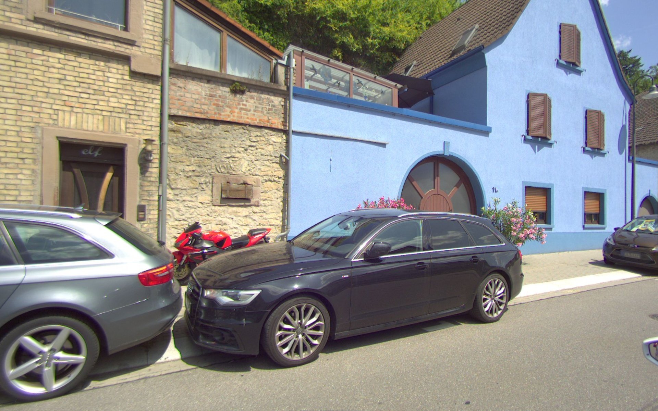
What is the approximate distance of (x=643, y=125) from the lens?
21515 millimetres

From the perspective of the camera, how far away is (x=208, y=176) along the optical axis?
6.77 m

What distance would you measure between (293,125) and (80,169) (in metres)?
4.04

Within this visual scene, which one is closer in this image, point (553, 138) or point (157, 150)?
point (157, 150)

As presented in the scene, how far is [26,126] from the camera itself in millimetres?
5044

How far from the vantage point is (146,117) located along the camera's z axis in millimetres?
5790

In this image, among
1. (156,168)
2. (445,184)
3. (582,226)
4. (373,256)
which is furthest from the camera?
(582,226)

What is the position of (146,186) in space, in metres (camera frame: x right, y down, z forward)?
(-3.19, -0.36, 5.83)

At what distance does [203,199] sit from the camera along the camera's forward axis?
6.76 metres

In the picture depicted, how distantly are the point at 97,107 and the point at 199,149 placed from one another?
1.75 meters

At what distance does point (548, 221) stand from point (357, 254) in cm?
1148

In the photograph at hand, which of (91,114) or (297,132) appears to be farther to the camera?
(297,132)

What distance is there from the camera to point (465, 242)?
15.0ft

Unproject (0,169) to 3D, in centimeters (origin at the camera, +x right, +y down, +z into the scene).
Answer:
(-479, -54, 489)

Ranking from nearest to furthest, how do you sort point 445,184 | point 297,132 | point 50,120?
1. point 50,120
2. point 297,132
3. point 445,184

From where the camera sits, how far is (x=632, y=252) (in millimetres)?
8856

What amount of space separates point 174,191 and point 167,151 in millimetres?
730

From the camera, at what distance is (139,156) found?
5.72m

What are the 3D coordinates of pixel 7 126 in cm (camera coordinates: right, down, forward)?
(-474, -115, 494)

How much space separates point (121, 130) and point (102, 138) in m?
0.31

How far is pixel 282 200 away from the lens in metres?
7.45

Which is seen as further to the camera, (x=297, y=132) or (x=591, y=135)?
(x=591, y=135)

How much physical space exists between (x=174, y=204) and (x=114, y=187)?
1.04m
